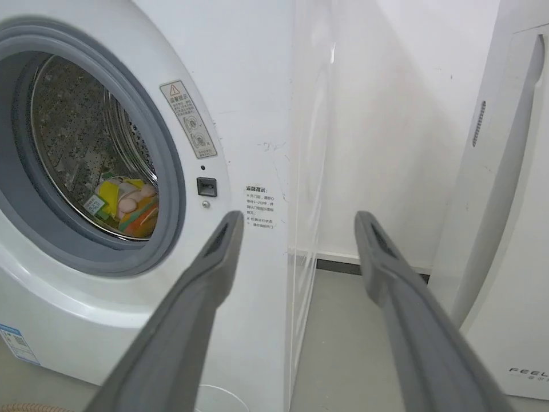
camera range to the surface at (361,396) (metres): 0.568
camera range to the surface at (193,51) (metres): 0.250
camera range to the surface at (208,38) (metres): 0.242
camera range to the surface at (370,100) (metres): 0.689
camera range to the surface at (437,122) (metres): 0.663
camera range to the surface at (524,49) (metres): 0.344
